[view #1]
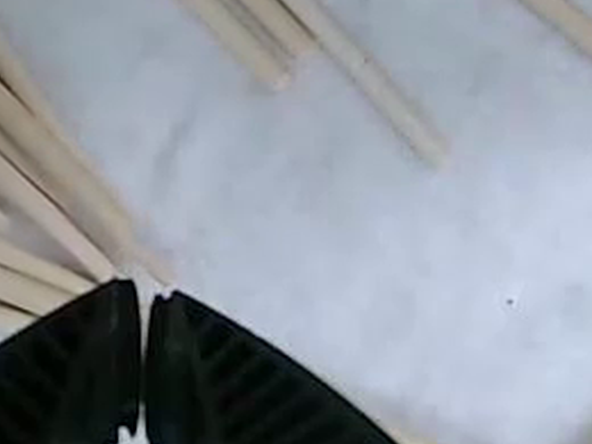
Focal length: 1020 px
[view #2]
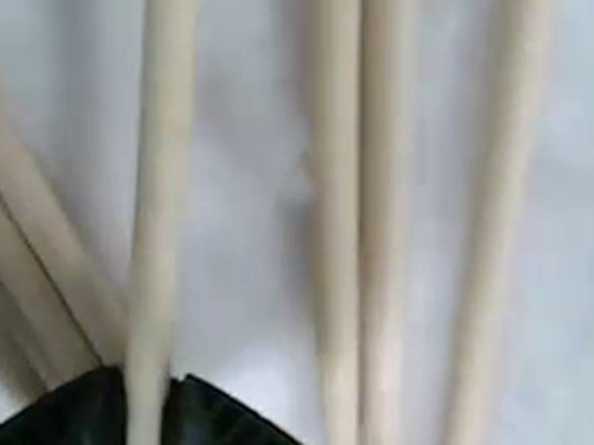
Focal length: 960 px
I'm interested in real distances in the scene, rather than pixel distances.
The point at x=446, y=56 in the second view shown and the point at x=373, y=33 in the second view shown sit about 1.0 centimetres from each other.
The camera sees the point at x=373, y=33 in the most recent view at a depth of 12.4 centimetres.
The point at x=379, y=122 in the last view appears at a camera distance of 12.8 centimetres.
